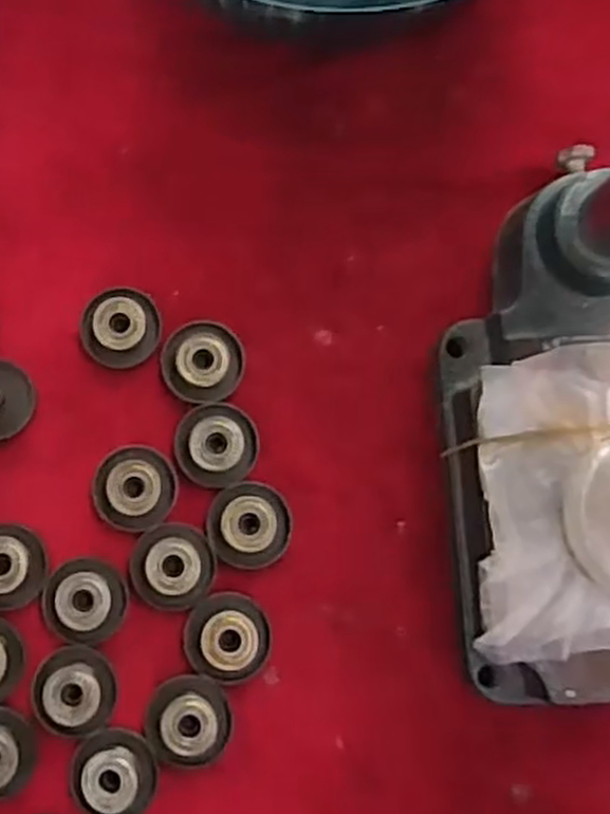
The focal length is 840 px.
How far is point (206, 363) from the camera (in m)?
0.34
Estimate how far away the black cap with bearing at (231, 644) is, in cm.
32.1
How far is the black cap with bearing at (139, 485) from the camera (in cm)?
33.1
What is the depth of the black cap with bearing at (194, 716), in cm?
31.7
